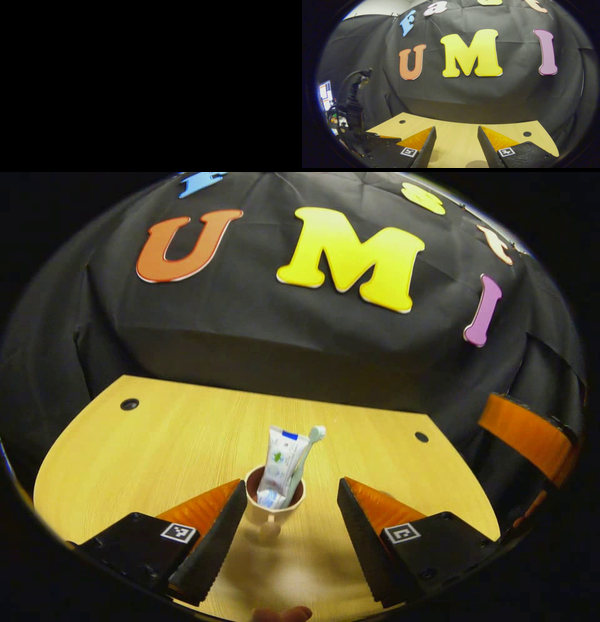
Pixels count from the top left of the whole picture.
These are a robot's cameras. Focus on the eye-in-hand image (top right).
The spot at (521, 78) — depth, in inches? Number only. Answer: 16.9
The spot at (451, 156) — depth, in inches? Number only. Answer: 11.5
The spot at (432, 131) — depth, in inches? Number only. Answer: 4.6
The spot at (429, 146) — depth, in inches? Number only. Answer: 3.3
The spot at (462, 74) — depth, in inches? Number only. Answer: 22.9
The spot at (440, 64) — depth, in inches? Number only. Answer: 25.7
